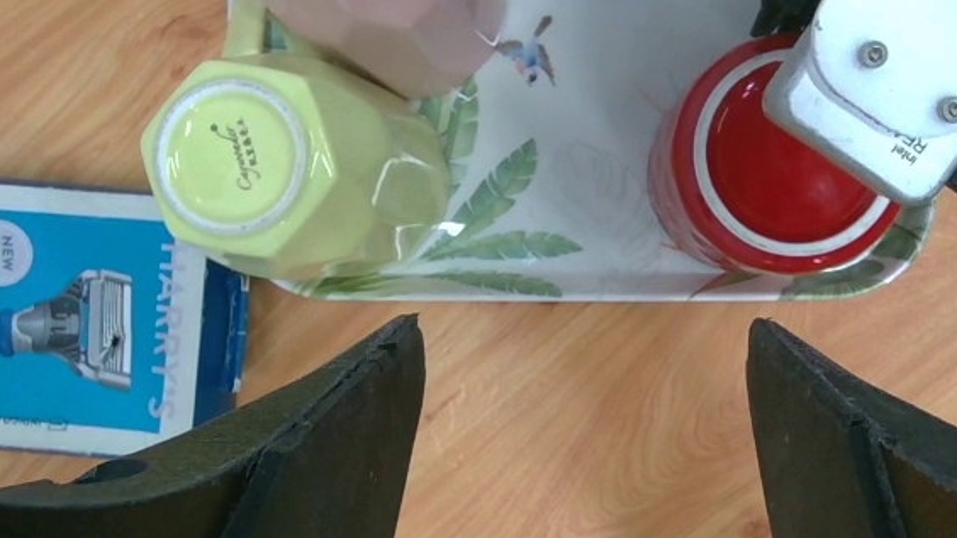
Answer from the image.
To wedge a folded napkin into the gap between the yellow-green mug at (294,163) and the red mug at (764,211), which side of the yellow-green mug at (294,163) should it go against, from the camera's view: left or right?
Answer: right
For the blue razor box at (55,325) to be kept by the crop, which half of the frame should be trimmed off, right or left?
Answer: right
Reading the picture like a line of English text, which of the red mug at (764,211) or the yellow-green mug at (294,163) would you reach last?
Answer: the red mug
